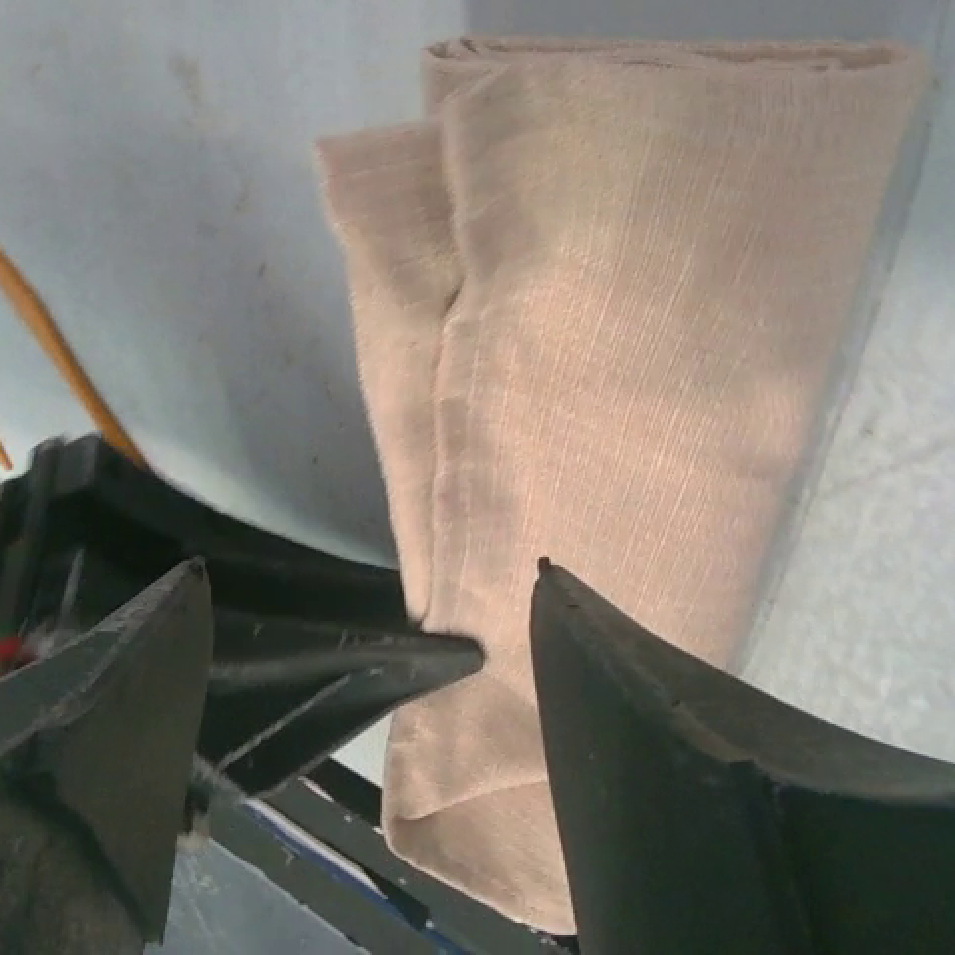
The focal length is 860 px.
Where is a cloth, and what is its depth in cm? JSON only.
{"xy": [603, 229], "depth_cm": 16.0}
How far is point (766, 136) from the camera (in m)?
0.140
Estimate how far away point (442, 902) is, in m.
0.380
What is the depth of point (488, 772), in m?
0.261
